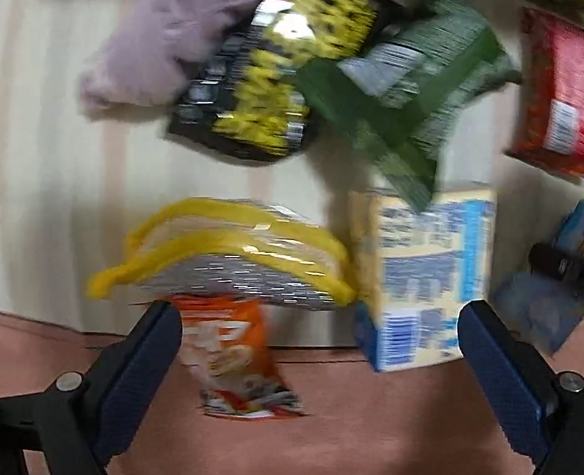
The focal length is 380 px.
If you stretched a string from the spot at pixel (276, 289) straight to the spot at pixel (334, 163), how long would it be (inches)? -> 2.8 in
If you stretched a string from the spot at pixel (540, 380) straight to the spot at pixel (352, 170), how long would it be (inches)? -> 5.8 in
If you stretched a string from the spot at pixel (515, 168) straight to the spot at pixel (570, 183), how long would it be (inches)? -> 2.2 in
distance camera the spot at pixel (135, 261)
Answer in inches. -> 6.8 in
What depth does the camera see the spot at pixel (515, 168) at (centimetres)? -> 20.2 cm
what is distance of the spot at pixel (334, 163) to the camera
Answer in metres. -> 0.193 m
